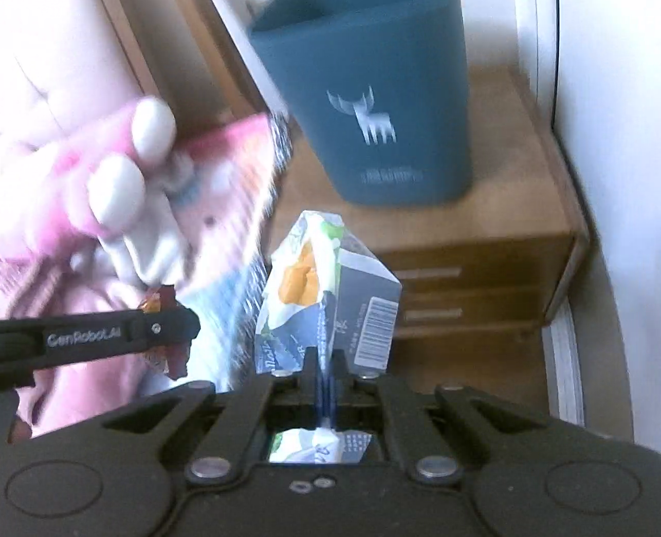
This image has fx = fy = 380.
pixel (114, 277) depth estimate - 0.524 metres
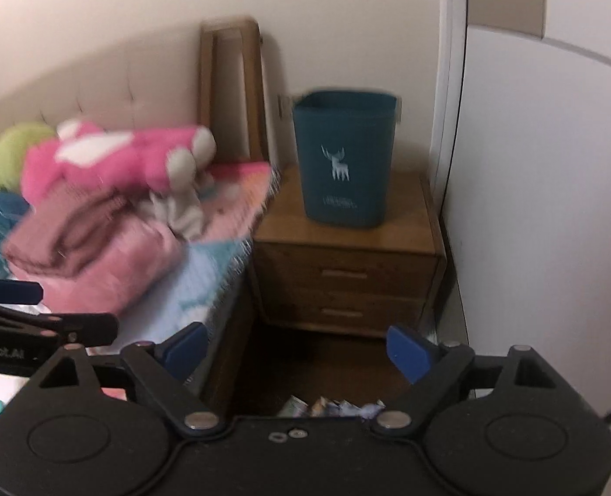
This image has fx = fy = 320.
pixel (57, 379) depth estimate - 0.065 metres
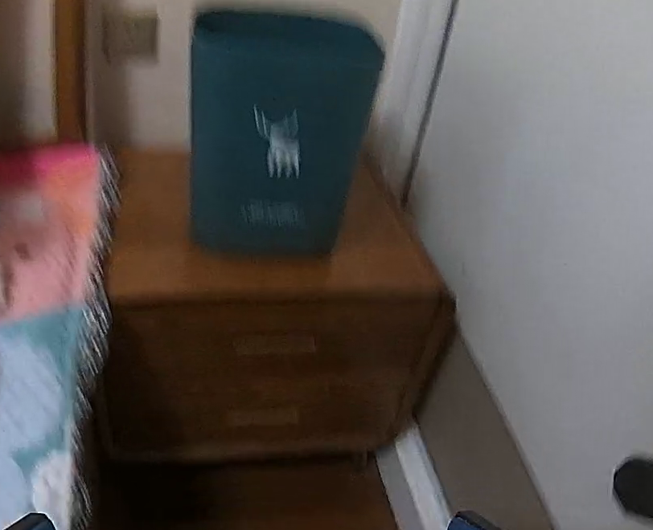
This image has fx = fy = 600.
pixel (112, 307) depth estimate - 0.694 metres
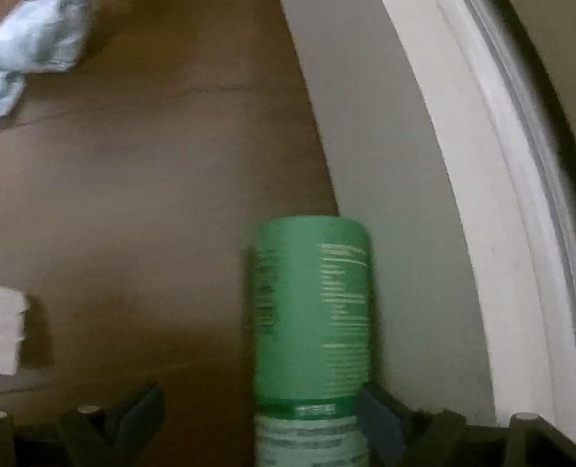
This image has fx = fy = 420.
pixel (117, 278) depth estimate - 0.201 metres
